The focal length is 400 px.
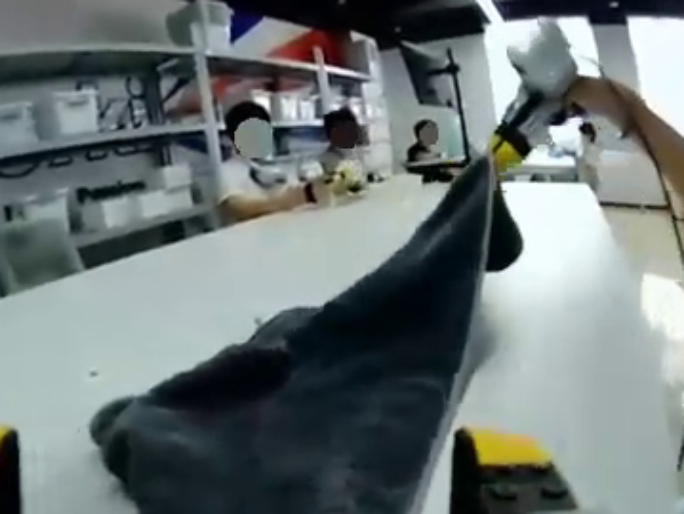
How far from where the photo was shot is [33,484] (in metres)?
0.21

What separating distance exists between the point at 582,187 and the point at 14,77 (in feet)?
10.21

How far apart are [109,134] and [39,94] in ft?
2.62

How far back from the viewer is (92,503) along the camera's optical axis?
21.0cm

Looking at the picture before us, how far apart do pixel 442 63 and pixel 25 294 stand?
2.29m

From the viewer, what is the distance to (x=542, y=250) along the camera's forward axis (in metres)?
0.72

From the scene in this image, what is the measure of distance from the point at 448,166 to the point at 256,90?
7.876 feet

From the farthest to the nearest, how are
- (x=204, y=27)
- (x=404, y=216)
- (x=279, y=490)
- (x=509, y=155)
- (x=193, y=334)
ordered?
(x=204, y=27) > (x=404, y=216) > (x=193, y=334) > (x=509, y=155) > (x=279, y=490)

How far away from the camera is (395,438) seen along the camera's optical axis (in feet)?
0.92

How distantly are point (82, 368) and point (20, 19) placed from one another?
285.2 centimetres

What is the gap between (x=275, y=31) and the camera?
4.15 meters

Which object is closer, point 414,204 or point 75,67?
point 414,204

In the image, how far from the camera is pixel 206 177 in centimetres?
171.1

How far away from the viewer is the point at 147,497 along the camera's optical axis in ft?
0.64

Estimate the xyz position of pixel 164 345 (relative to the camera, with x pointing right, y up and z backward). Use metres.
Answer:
(-0.225, -0.117, -0.473)

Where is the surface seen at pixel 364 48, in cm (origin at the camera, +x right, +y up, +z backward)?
(43.5, 283.6, -499.6)

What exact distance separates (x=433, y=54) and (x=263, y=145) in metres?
1.14

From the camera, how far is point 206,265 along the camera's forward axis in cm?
84.6

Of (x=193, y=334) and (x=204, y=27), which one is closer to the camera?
(x=193, y=334)

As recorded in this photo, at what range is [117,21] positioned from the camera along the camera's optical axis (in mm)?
2384

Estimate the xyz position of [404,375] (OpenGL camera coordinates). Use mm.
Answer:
(60, -106, -349)

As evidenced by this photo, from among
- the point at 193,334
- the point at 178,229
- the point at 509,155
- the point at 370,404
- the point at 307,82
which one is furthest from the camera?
the point at 307,82

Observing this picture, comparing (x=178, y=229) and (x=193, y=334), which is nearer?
(x=193, y=334)
